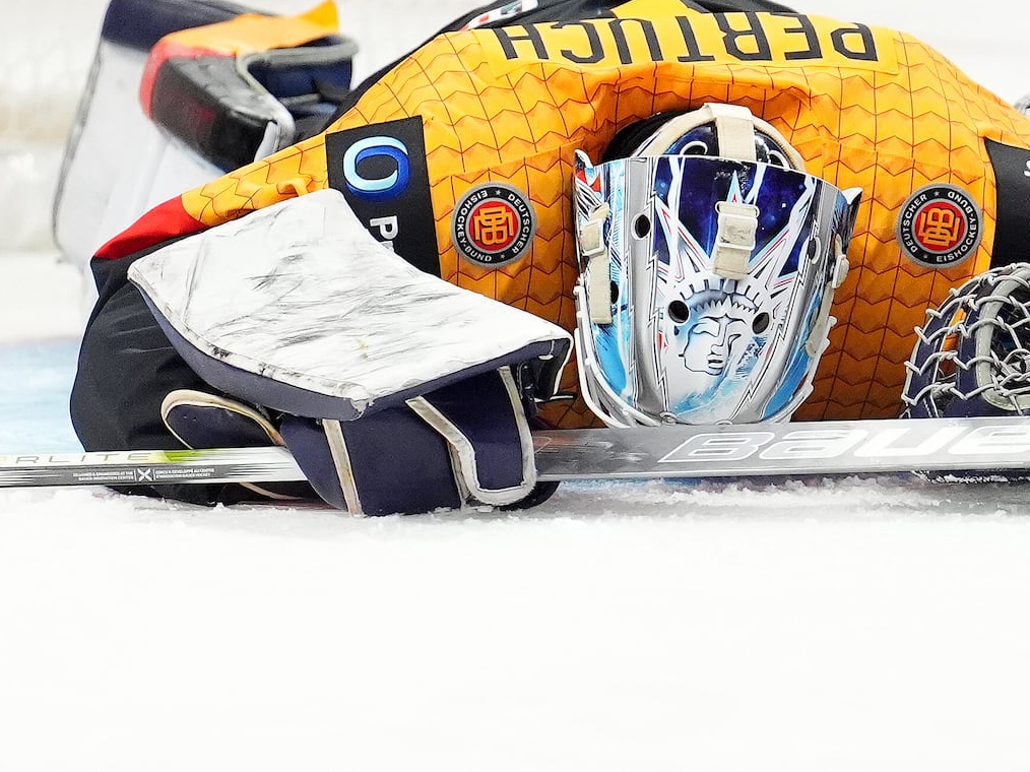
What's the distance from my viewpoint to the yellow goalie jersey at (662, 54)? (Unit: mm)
2647 mm
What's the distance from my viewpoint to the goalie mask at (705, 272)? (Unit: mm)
2425 mm
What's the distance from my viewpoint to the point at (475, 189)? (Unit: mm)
2553 mm
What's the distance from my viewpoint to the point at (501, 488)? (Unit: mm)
2322 mm
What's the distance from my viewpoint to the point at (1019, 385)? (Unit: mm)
2487 mm
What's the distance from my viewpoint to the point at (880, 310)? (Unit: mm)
2655 mm
